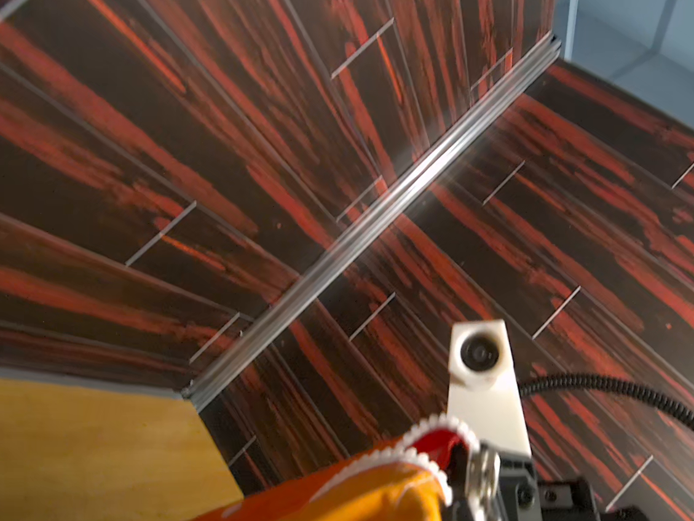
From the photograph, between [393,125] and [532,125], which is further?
[532,125]

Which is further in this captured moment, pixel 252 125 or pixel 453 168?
pixel 453 168

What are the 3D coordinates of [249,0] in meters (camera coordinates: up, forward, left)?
(0.239, 0.455, 0.090)

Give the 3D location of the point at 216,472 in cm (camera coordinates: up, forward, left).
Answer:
(-29.9, 66.1, 18.7)

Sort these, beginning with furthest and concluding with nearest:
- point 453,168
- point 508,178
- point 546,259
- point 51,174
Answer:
point 453,168 > point 508,178 > point 546,259 > point 51,174

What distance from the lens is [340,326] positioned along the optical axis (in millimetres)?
762

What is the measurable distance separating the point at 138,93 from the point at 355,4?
10.04 inches

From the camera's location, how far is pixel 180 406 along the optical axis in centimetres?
72.6

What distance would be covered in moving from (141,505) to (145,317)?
0.23 meters

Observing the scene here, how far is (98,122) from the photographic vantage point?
45.6cm

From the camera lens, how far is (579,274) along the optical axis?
614 millimetres

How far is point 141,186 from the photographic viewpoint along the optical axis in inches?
20.45

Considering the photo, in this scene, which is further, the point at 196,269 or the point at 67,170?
the point at 196,269

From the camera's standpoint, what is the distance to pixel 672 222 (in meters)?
0.58

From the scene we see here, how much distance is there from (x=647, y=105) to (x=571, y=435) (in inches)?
22.27

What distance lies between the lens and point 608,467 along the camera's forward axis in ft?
1.67

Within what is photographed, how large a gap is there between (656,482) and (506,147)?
0.57 meters

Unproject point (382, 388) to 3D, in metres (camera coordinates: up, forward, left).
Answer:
(-0.201, 0.687, -0.063)

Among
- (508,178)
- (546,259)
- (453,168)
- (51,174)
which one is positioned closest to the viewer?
(51,174)

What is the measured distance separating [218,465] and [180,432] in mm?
74

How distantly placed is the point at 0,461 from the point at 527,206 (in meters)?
0.73

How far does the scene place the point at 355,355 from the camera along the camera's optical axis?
28.68 inches

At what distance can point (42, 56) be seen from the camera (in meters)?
0.41
